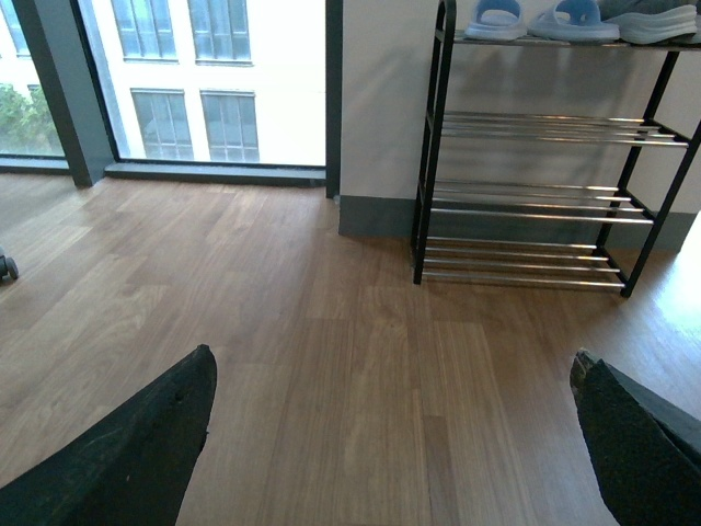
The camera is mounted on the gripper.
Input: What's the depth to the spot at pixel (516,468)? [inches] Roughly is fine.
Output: 25in
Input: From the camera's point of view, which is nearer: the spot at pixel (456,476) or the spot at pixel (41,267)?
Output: the spot at pixel (456,476)
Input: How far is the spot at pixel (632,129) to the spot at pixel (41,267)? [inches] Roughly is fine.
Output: 57in
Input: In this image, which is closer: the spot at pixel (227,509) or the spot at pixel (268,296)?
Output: the spot at pixel (227,509)
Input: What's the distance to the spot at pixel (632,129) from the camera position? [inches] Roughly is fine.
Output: 38in
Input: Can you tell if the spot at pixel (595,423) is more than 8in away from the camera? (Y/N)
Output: N
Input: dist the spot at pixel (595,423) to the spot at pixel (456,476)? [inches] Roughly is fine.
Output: 24in
